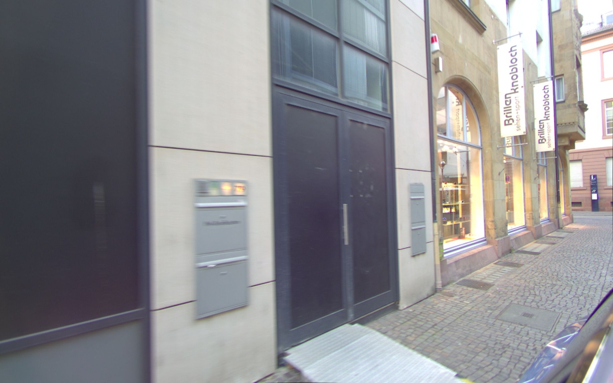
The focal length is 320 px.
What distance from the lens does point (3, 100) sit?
1.58 meters

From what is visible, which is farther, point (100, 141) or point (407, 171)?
point (407, 171)

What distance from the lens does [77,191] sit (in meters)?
1.78

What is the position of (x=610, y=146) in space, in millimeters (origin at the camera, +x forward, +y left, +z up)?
(24332, -23698, 3100)

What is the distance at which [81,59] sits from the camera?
1794 millimetres

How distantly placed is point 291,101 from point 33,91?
182 cm

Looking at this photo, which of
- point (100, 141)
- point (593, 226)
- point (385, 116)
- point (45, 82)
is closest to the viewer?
point (45, 82)

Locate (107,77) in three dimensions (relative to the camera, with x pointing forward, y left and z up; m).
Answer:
(1.87, 1.16, 0.63)

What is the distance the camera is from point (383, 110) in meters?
3.91

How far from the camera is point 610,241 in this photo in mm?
9280

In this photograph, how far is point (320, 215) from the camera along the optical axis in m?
3.06

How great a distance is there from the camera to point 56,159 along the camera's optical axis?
1.72m

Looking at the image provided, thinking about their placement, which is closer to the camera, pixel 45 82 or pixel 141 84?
pixel 45 82

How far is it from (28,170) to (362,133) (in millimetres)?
2951

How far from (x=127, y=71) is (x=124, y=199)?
761mm

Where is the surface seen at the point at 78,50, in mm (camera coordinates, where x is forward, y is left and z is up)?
(1776, 1254, 740)

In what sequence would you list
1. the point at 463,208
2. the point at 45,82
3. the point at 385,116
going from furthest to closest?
the point at 463,208 → the point at 385,116 → the point at 45,82

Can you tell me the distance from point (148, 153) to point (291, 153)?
1.25 meters

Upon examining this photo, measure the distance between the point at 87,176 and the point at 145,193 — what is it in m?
0.32

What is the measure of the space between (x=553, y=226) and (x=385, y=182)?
11488 millimetres

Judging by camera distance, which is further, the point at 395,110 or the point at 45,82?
the point at 395,110

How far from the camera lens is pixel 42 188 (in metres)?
1.67

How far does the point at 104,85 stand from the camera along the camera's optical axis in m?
1.89
